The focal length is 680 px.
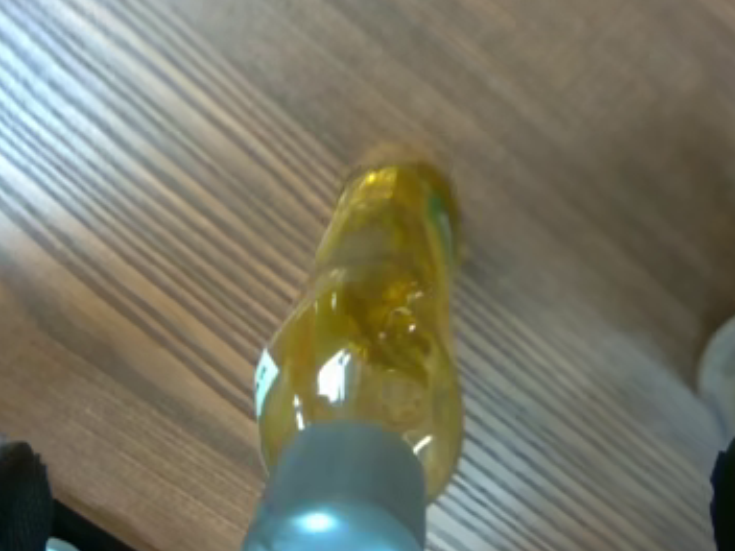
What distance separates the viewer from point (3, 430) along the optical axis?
329 mm

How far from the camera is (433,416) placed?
0.448ft

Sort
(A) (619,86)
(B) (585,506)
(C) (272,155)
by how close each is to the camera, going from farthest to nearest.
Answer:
(B) (585,506)
(C) (272,155)
(A) (619,86)

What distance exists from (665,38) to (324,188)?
0.131 m

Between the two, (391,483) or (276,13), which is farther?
(276,13)

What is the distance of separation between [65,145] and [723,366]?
0.262 m

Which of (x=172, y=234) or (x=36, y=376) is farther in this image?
(x=36, y=376)

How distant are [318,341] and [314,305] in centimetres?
1.2

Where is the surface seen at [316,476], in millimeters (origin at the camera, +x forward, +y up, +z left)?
(115, -34, 9)

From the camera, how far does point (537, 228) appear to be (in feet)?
0.833

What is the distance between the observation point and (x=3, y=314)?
30.0 centimetres

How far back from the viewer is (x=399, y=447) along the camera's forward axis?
12.5cm

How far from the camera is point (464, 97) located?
0.237m

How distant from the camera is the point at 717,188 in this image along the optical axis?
24.0 centimetres

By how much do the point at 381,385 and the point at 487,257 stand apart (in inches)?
5.44

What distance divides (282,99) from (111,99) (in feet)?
0.215

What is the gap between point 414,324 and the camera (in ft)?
0.496

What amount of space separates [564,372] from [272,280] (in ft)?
0.411

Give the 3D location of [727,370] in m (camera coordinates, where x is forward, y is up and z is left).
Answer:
(0.243, -0.034, -0.130)

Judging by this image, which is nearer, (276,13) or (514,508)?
(276,13)

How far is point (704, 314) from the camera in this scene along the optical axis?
26.1cm

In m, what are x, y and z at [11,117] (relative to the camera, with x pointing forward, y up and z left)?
(0.261, 0.061, 0.137)

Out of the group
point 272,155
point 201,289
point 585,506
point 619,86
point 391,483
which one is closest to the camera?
point 391,483
